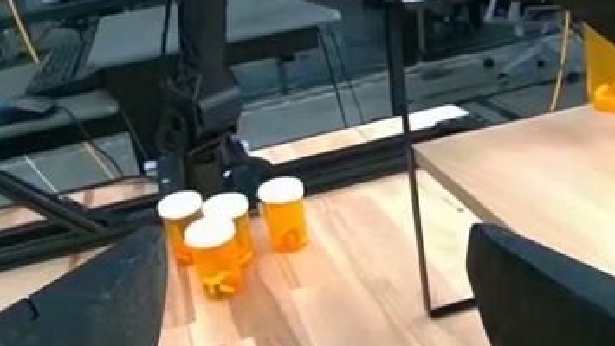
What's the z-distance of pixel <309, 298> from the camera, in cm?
approximately 50.3 centimetres

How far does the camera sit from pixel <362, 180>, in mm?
approximately 699 millimetres

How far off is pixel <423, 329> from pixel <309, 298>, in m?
approximately 0.104 metres

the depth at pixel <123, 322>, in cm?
approximately 8.1 centimetres

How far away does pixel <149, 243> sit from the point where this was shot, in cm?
approximately 9.5 centimetres

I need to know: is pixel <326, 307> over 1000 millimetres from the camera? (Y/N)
N

